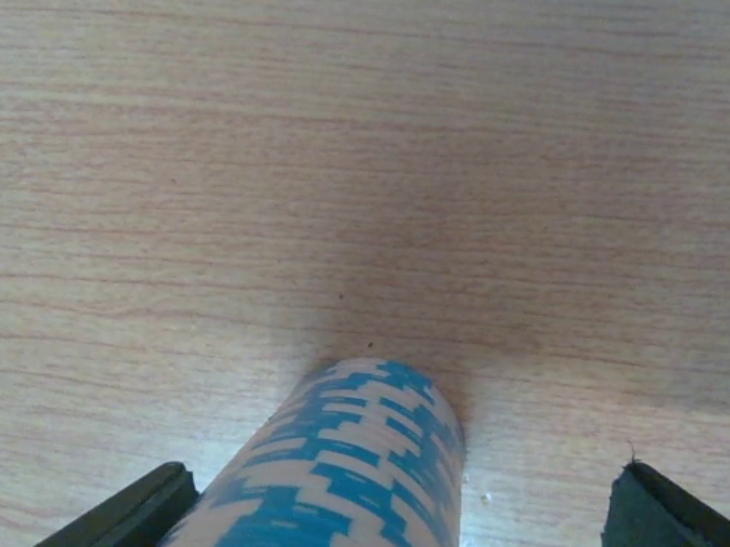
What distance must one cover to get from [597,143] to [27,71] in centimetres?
11.9

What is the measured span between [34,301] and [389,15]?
0.329 ft

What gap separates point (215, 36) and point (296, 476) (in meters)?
0.09

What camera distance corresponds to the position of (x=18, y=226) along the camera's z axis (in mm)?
134

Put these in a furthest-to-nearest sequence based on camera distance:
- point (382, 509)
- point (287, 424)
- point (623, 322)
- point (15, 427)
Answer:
point (15, 427) → point (623, 322) → point (287, 424) → point (382, 509)

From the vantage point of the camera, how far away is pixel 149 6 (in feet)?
0.40

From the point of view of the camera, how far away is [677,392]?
4.29 inches

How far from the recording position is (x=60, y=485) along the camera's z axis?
0.14 m

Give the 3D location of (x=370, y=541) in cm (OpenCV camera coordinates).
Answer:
(0.1, 2.9, 6.1)

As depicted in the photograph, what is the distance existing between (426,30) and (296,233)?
0.154 feet

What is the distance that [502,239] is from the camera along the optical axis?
0.11m

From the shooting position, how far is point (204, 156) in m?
0.12

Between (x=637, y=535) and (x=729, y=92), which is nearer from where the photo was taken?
(x=637, y=535)

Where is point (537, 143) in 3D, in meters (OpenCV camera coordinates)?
(0.033, -0.025, 0.109)

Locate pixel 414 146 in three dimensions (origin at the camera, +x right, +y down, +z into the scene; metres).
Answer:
(0.010, -0.025, 0.113)

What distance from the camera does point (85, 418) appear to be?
13.7 cm

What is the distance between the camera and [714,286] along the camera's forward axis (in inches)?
4.14

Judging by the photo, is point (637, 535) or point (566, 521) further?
point (566, 521)

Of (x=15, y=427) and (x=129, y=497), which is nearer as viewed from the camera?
(x=129, y=497)

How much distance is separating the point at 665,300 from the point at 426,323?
0.151 ft

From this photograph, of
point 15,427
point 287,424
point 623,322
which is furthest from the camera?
point 15,427

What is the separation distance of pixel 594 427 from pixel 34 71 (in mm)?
139

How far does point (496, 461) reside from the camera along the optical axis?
0.12 m
